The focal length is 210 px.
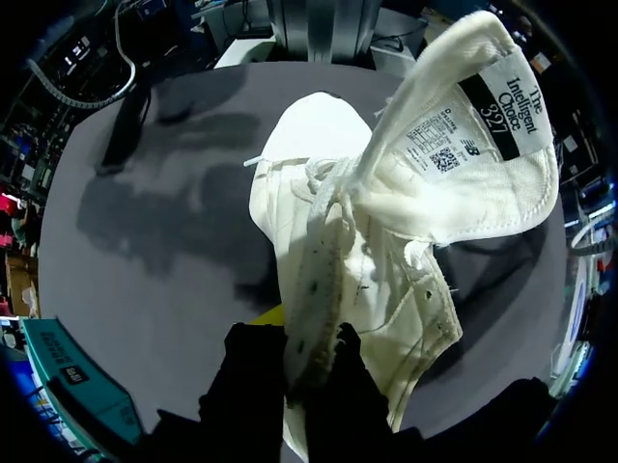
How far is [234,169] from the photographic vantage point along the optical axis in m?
0.223

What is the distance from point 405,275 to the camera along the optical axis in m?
0.164

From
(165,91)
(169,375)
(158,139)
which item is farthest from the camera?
(165,91)

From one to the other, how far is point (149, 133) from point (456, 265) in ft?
1.621

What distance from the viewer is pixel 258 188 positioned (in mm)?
209

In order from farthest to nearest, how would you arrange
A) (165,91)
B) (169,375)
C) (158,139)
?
(165,91)
(158,139)
(169,375)

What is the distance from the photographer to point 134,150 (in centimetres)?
24.0

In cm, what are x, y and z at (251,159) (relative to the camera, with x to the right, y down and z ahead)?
(-5.9, -8.3, 22.2)

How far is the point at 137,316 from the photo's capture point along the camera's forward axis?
0.191m

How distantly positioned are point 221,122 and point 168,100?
16.3 cm

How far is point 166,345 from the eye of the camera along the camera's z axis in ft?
0.603

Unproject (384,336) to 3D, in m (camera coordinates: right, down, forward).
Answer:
(0.077, 0.098, 0.161)

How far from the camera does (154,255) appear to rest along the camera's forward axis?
20.6 centimetres

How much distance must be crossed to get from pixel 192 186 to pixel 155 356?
0.765 ft

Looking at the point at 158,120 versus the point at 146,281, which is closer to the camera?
the point at 146,281

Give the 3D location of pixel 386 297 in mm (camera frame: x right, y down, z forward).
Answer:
(76, 60, 166)

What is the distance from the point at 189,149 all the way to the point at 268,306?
0.733ft

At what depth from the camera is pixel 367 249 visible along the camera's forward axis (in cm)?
16.7

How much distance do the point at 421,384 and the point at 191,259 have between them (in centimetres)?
31.6

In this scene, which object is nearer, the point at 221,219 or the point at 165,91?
the point at 221,219

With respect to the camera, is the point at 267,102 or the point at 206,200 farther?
the point at 267,102

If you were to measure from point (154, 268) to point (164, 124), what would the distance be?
228mm

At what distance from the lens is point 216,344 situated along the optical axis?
186mm
